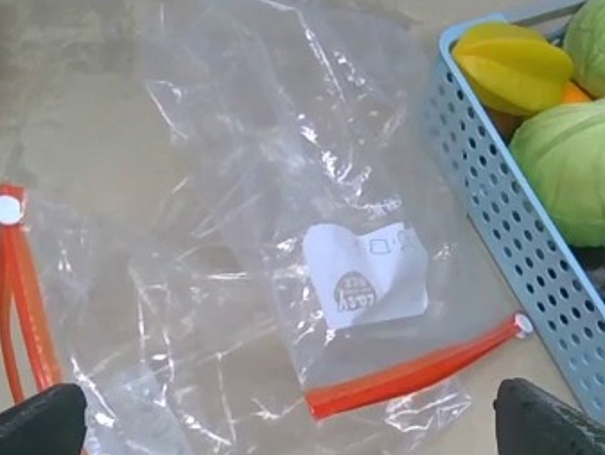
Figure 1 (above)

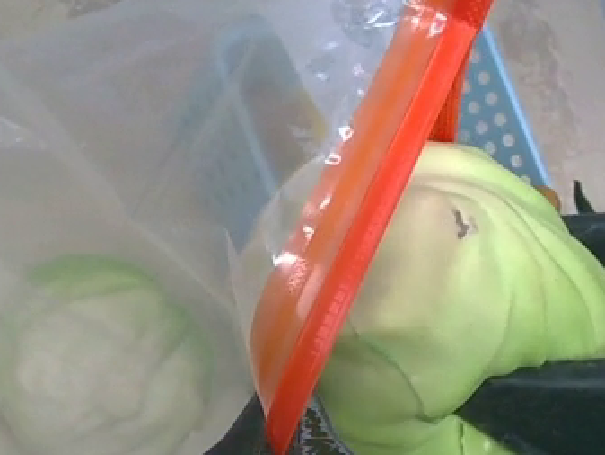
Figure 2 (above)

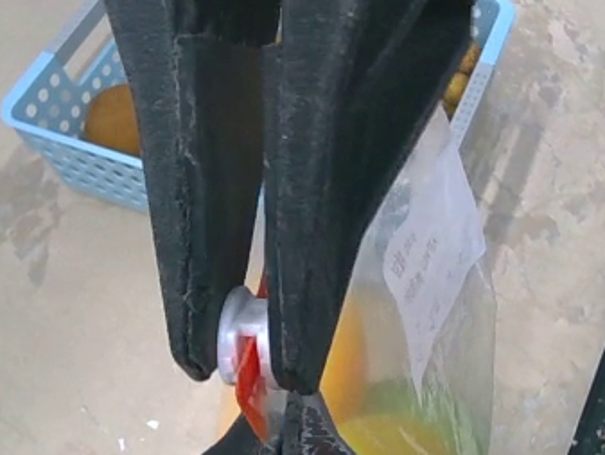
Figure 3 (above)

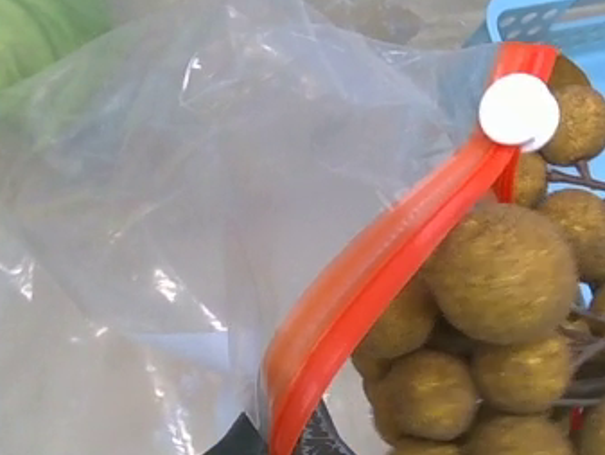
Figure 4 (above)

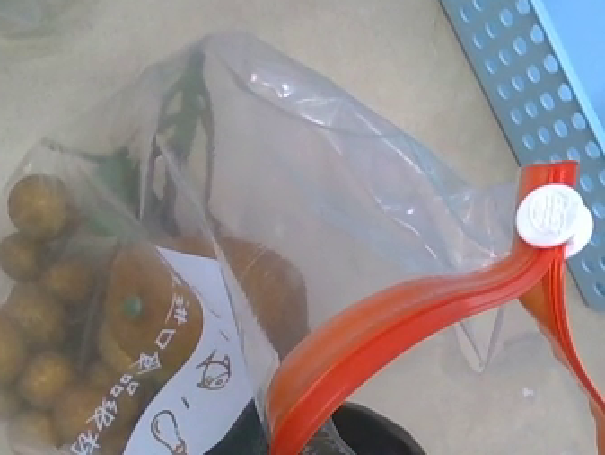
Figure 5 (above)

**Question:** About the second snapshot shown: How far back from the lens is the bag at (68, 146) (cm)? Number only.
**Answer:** 37.1

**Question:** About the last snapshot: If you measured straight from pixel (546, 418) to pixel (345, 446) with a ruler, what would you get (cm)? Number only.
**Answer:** 31.4

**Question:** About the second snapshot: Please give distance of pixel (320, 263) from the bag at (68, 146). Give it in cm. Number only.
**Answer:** 29.0

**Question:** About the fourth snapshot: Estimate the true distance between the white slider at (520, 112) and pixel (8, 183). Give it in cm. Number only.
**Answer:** 28.4

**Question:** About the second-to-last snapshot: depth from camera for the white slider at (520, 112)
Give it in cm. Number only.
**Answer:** 12.0

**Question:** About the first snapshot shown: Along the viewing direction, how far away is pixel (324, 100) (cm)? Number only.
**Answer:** 38.4

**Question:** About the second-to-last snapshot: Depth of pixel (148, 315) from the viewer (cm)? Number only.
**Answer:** 32.9

